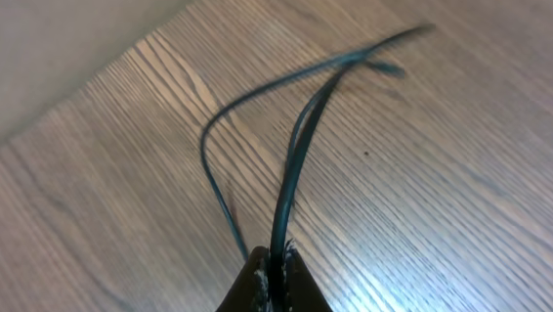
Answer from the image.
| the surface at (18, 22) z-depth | 25.2 centimetres. |
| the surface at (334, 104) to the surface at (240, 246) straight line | 14.9 centimetres. |
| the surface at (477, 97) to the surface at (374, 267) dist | 17.6 centimetres. |
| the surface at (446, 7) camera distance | 30.3 centimetres. |
